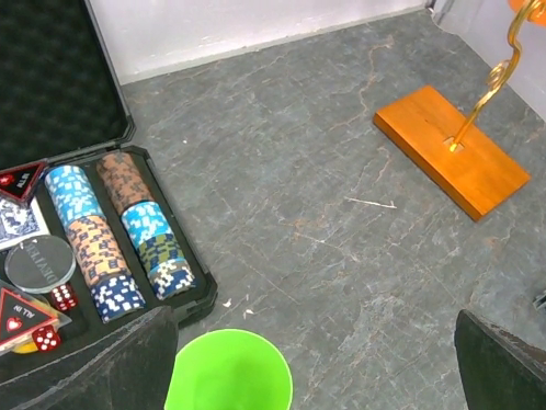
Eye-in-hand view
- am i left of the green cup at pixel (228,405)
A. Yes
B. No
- B
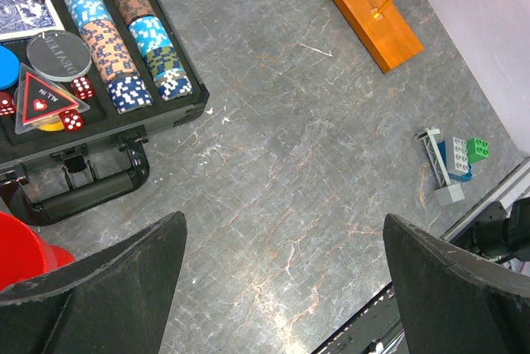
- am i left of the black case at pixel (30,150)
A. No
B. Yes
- A
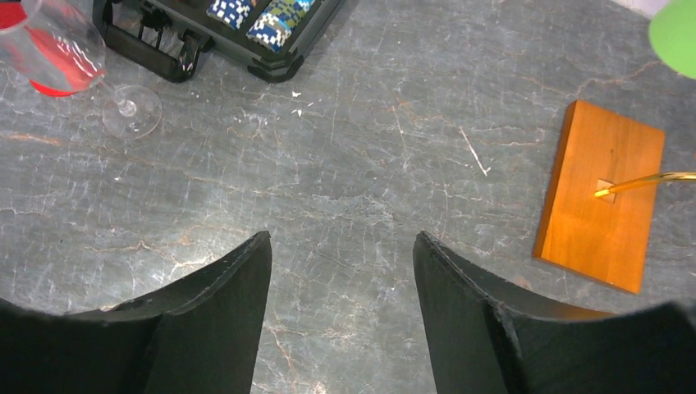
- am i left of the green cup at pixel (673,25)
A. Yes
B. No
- A
